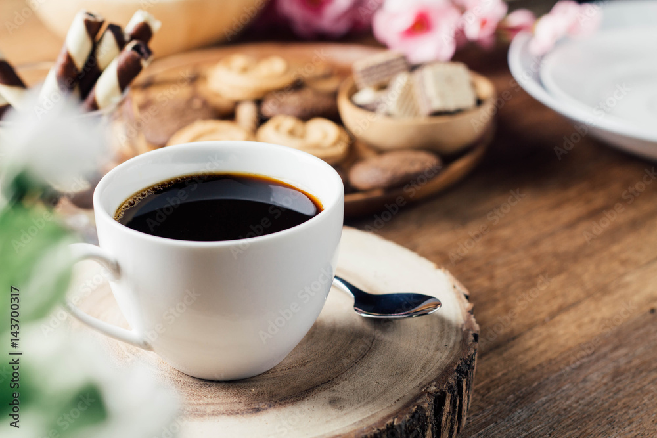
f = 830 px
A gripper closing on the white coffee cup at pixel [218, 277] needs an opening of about 88 millimetres.
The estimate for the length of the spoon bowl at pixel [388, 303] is 44 millimetres.
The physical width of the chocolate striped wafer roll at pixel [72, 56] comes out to 13 millimetres.
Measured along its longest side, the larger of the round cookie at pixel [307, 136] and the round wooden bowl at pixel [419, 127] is the round wooden bowl.
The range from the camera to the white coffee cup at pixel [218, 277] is 295 millimetres.
